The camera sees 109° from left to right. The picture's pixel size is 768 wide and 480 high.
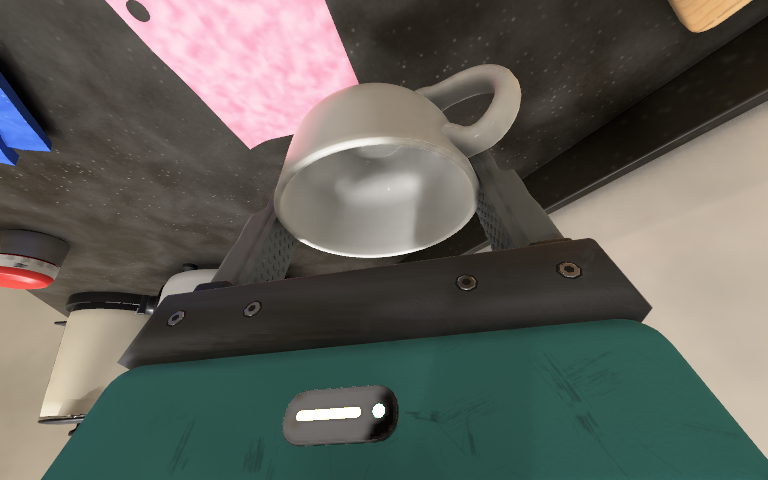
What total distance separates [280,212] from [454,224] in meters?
0.082

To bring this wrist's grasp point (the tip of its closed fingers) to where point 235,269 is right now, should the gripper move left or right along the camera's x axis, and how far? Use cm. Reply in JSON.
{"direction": "left", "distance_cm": 5.1}

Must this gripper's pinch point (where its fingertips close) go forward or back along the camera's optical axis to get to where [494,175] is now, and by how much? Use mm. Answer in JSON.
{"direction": "back", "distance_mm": 39}

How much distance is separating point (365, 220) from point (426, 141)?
0.276 feet

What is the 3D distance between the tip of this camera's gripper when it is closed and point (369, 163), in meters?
0.024

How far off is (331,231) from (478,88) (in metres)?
0.097

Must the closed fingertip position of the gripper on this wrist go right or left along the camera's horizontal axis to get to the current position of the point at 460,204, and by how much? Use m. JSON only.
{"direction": "right", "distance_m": 0.039}

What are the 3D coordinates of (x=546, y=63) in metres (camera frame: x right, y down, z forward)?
(0.118, -0.128, 0.201)

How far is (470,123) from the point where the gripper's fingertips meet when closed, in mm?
142

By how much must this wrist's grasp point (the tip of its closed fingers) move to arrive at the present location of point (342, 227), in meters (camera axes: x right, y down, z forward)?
(-0.022, 0.025, 0.010)

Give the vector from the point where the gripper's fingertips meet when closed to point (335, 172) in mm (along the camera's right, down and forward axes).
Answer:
(-26, -6, 11)

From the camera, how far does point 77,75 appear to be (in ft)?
0.617

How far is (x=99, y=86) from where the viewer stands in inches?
7.69

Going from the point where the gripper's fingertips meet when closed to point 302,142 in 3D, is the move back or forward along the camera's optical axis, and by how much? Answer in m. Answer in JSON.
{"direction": "back", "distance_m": 0.051}

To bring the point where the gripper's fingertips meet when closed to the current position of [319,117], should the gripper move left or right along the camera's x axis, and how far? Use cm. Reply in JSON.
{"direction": "left", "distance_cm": 2.1}

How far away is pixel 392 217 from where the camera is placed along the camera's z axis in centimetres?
16.8

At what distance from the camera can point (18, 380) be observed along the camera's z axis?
48.89 inches

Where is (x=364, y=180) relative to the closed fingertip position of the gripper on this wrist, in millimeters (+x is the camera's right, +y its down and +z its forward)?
(-10, -4, 20)

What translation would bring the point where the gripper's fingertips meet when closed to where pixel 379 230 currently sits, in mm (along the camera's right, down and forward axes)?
(-1, 27, 16)

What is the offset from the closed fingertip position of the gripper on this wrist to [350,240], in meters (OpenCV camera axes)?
(-0.017, 0.033, 0.010)
